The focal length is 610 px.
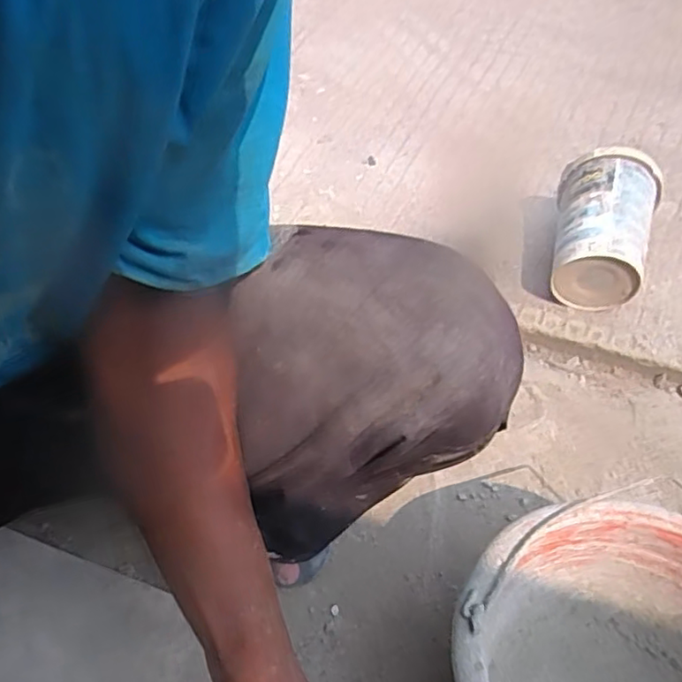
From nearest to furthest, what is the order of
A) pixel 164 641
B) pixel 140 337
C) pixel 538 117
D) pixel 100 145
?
pixel 100 145
pixel 140 337
pixel 164 641
pixel 538 117

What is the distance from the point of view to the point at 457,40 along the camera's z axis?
46.77 inches

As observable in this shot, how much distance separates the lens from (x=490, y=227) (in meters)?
0.897

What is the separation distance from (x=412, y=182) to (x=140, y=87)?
0.757 metres

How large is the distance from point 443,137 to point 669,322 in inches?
17.48

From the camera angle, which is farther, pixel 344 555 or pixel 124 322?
pixel 344 555

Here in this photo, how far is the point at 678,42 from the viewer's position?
1205 millimetres

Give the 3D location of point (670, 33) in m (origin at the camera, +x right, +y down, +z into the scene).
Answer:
(0.577, -0.525, 1.234)

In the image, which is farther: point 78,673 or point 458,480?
point 458,480

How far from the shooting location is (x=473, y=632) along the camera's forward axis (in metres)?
0.379

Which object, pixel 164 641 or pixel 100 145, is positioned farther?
pixel 164 641

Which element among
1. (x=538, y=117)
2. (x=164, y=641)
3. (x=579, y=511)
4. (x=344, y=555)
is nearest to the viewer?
(x=579, y=511)

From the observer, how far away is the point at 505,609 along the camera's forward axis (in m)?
0.471

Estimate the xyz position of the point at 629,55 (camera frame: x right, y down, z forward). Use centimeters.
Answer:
(48.8, -47.1, 118.2)

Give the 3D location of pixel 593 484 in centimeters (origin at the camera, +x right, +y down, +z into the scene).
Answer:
(26.5, 15.5, 64.2)

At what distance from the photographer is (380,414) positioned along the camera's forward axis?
29.8cm

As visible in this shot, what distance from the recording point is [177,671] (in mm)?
490

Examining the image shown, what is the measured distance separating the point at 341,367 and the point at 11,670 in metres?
0.439

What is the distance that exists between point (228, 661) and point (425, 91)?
99.9 cm

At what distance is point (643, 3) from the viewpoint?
1.341 m

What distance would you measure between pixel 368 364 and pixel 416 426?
0.125ft

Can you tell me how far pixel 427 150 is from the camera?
992mm

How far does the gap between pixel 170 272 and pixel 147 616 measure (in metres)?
0.375
